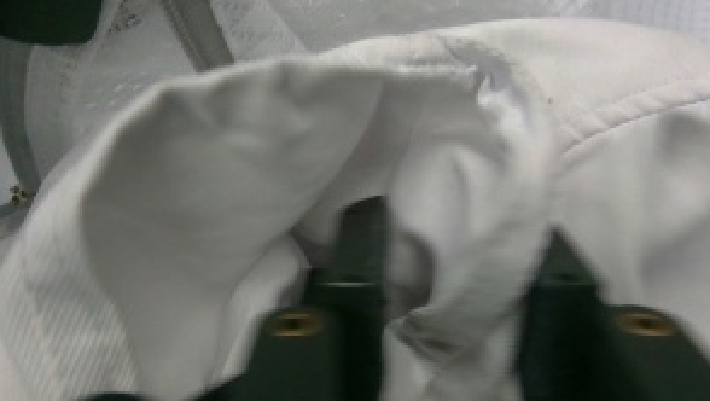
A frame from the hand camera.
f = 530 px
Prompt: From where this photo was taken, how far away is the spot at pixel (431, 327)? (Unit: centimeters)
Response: Approximately 8.7 cm.

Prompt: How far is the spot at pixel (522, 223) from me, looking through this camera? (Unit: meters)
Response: Estimated at 0.082 m.

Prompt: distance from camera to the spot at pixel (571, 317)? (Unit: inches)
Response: Close to 3.0 in.

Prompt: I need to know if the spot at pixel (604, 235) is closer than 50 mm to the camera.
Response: No.

